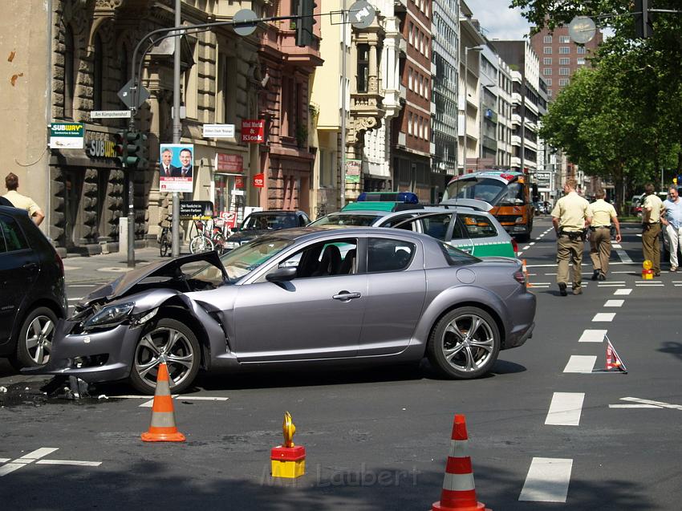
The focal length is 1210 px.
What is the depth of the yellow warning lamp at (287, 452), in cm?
682.0
